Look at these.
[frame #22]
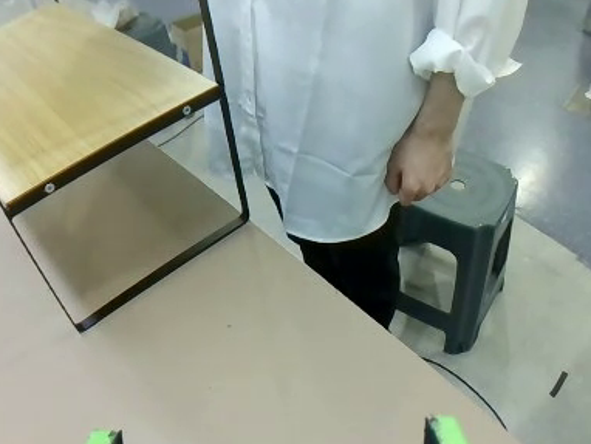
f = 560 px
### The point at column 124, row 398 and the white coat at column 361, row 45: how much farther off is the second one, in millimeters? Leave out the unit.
146

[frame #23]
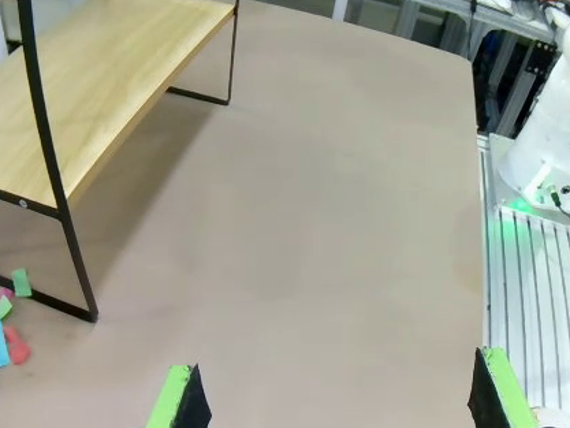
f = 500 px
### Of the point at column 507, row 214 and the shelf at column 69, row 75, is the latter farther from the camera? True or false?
False

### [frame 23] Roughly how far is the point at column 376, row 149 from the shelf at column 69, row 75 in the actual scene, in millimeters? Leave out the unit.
433

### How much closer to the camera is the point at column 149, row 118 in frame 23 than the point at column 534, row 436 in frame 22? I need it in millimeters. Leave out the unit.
464

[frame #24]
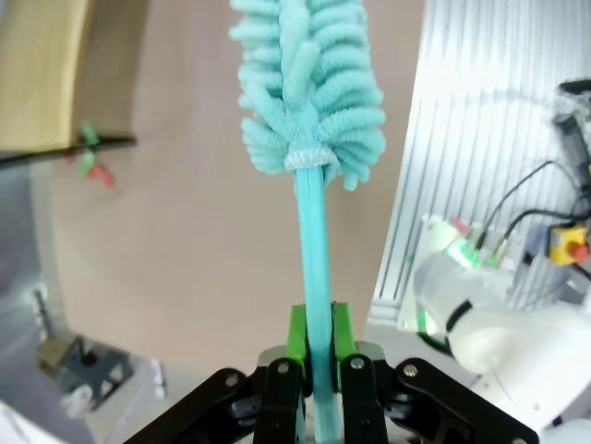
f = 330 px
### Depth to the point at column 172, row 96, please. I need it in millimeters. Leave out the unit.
443

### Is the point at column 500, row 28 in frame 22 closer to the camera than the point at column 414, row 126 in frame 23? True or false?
True

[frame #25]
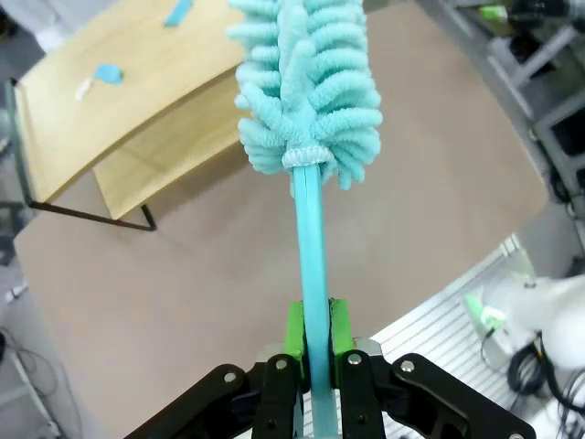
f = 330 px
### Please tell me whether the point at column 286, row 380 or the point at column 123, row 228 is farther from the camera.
point at column 123, row 228

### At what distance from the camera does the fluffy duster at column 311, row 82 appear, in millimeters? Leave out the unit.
107

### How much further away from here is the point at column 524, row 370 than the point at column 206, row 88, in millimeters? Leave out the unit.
403

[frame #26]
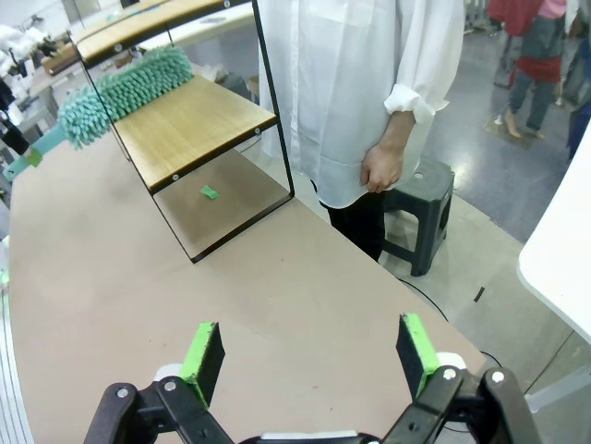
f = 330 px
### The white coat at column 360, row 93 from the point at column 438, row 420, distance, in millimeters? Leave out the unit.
594

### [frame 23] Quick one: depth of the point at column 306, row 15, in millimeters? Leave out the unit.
1010

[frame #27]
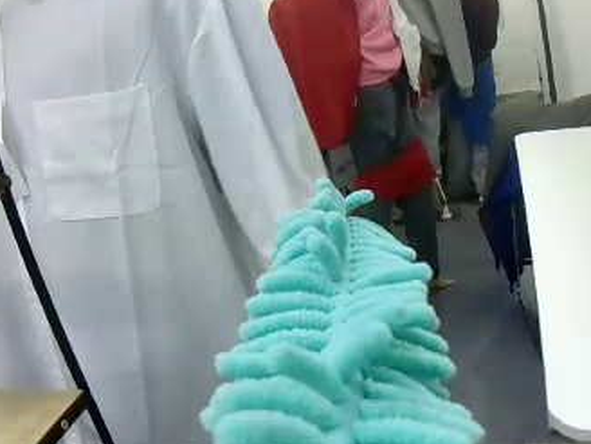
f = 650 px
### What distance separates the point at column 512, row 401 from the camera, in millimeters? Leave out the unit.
1808

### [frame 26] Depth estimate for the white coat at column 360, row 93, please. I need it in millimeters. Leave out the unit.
575

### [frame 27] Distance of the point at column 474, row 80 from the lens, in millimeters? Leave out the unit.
3201

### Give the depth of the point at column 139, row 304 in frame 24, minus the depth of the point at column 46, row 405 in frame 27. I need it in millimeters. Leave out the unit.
83

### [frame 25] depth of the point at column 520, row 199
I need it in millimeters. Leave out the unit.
632

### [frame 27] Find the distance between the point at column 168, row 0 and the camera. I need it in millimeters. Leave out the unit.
599

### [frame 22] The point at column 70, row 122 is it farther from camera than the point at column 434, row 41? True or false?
False

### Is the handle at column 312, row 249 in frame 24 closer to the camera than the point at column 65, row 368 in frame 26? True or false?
True

